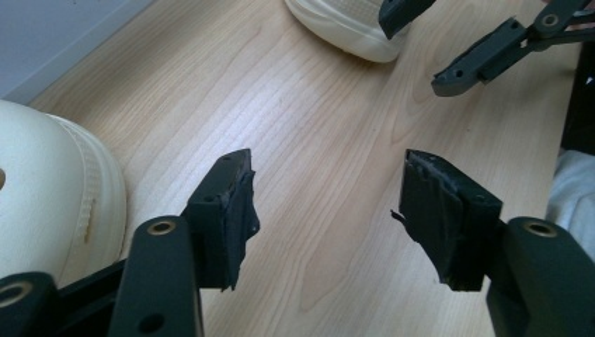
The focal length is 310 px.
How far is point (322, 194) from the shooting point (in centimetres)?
19.0

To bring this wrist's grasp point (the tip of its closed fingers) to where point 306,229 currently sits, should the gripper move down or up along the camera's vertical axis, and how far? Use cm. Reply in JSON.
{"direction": "down", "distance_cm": 3.4}

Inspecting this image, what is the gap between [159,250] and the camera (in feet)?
0.203

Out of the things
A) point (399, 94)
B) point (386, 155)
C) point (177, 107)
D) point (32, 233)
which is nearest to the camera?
point (32, 233)

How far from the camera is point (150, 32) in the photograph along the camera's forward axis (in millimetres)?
204

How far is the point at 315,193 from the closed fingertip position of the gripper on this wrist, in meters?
0.079

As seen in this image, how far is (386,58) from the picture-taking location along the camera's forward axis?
223 millimetres

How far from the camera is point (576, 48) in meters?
0.321

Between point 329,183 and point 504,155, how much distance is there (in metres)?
0.152

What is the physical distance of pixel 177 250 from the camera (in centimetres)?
6.2

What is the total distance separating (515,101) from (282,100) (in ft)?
0.691

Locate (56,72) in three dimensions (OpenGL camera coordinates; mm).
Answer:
(-139, 56, -174)

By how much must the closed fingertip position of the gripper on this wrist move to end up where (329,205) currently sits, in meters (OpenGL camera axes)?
(0.009, -0.021, -0.077)

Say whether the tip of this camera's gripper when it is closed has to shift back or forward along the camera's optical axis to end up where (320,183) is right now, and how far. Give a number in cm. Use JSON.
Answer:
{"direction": "forward", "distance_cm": 8.1}

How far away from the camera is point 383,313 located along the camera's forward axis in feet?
0.563

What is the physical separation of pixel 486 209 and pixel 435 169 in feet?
0.067

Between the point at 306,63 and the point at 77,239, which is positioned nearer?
the point at 77,239

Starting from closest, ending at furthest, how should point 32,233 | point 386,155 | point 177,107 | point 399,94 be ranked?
point 32,233 → point 177,107 → point 386,155 → point 399,94

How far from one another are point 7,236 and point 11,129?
3.8 centimetres

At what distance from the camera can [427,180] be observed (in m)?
0.087

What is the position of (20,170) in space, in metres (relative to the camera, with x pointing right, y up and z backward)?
(-0.094, -0.001, -0.103)

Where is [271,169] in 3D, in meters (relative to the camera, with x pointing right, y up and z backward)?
(-0.016, 0.000, -0.188)

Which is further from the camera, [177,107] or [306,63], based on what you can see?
[306,63]

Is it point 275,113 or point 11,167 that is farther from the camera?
point 275,113

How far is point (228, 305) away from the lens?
15.5 cm

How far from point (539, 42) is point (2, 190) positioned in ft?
0.697

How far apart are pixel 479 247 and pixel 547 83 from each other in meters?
0.306
